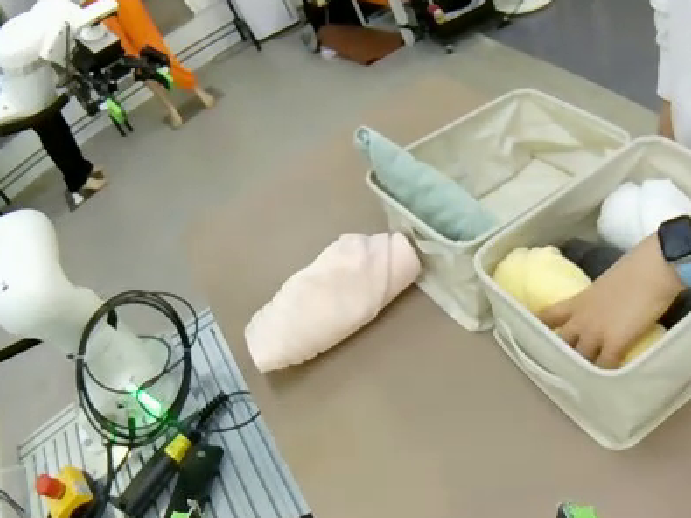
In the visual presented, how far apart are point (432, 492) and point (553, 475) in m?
0.127

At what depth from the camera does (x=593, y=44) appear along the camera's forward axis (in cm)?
277.4

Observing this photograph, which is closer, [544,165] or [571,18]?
[544,165]

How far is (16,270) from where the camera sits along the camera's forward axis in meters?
0.799

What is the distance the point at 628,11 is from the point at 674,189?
9.070 ft

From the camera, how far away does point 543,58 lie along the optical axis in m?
2.822

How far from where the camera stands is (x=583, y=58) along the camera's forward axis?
106.59 inches

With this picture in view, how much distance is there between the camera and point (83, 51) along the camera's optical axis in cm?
88.8

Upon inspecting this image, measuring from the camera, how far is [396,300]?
2.708 feet

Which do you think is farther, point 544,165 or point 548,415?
point 544,165

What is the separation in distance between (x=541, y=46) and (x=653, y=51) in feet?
1.826

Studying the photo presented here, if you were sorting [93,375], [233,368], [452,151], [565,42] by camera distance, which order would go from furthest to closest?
1. [565,42]
2. [233,368]
3. [93,375]
4. [452,151]

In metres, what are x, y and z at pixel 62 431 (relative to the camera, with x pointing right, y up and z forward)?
(-0.560, -0.322, 1.123)

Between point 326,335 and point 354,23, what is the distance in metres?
3.347

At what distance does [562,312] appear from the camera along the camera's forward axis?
1.878ft

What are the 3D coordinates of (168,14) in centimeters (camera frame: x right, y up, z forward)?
(-119.8, 166.5, 397.2)

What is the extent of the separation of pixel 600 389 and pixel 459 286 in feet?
0.798

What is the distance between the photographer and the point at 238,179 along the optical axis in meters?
3.062

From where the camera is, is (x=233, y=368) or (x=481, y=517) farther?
(x=233, y=368)

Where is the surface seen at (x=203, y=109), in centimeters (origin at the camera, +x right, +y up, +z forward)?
(-89.8, 95.7, 388.6)

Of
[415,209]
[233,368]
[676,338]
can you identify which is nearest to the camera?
[676,338]

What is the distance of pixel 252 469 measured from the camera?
903mm

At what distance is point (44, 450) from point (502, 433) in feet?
3.001
